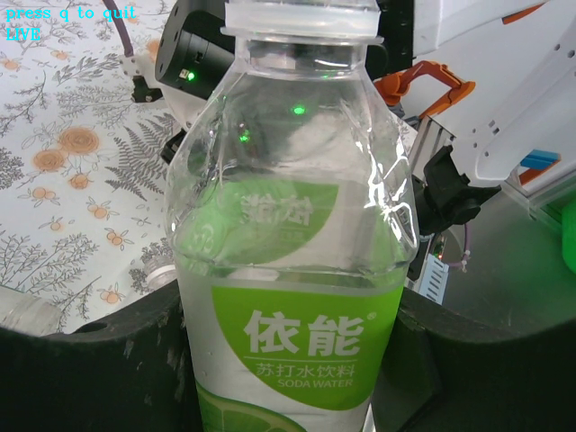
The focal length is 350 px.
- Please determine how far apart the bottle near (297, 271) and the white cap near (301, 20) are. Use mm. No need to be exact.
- 50 millimeters
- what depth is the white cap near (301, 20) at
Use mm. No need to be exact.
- 71 millimeters
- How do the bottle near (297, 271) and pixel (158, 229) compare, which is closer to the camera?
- the bottle near (297, 271)
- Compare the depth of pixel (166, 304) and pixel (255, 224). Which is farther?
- pixel (166, 304)
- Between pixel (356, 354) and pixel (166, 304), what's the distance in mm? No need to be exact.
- 49 millimeters
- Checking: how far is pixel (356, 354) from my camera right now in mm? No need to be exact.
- 79 millimeters
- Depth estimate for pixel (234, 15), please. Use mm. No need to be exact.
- 74 millimeters
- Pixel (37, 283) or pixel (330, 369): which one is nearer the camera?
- pixel (330, 369)
